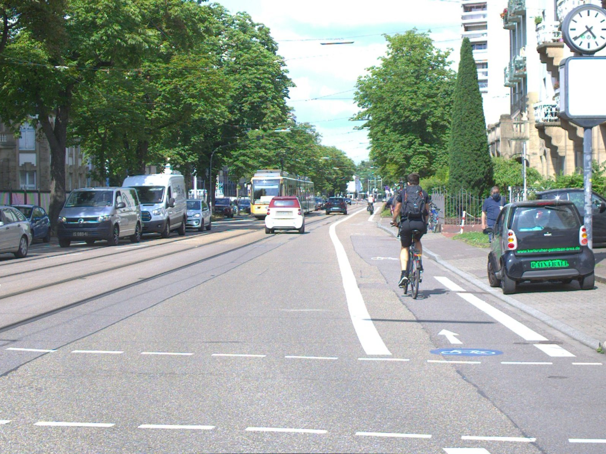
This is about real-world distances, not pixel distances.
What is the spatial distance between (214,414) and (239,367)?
256cm

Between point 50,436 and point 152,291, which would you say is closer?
point 50,436

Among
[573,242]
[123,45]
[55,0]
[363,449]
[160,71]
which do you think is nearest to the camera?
[363,449]

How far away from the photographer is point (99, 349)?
506 inches

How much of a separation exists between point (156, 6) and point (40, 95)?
21.2 feet

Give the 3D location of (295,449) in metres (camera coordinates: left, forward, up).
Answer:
(0.05, 7.83, -1.34)

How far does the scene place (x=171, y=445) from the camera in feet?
25.8

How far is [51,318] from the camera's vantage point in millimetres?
15801

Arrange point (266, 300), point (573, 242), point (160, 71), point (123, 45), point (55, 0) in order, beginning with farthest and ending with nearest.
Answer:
point (160, 71) → point (123, 45) → point (55, 0) → point (573, 242) → point (266, 300)

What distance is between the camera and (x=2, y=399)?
380 inches

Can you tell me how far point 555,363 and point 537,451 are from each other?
4.42 meters

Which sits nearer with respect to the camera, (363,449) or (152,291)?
(363,449)

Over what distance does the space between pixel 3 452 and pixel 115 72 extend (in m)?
56.3

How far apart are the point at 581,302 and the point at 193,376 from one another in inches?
361

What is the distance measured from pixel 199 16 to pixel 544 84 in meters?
23.3

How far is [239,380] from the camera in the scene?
10850 mm

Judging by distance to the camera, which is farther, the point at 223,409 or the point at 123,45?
the point at 123,45

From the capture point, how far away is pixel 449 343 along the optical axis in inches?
547

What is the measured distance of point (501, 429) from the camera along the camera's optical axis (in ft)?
28.2

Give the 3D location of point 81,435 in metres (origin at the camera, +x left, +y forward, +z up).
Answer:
(1.42, 8.28, -1.33)

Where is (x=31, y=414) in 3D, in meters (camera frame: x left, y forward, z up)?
(1.90, 9.06, -1.30)

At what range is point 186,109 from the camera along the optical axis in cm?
7661

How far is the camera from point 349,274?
25.2 metres
